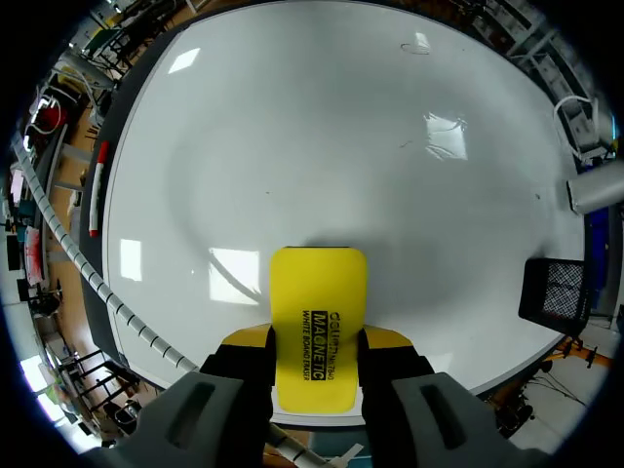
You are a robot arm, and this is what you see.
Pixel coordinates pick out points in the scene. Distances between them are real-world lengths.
How far would I have to move to get from pixel x=254, y=213 to pixel x=225, y=85 in a straight line? -> 14.8 cm
How much distance separates the camera from pixel x=417, y=123? -> 15.0 cm
Which has the larger distance to the camera, pixel x=331, y=306 or pixel x=168, y=285? -> pixel x=168, y=285
